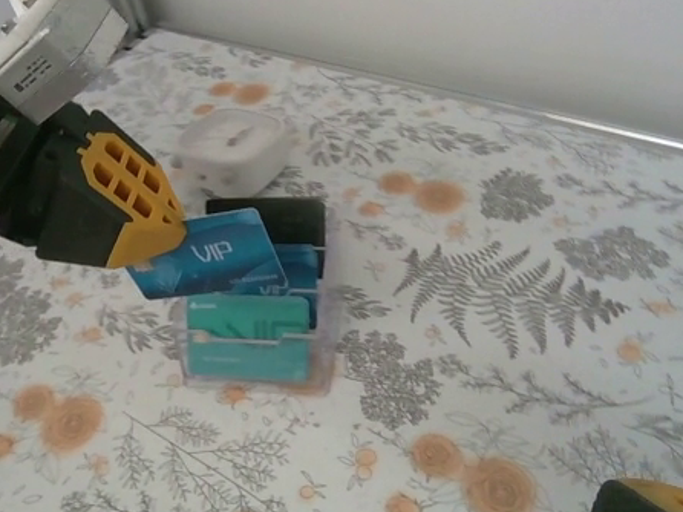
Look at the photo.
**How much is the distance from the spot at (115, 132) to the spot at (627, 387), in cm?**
33.5 centimeters

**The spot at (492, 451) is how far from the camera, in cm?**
36.9 centimeters

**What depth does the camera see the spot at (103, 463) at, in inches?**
15.3 inches

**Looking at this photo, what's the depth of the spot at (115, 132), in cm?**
28.4 centimeters

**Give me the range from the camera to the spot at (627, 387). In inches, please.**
15.3 inches

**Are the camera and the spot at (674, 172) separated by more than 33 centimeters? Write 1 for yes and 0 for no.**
1

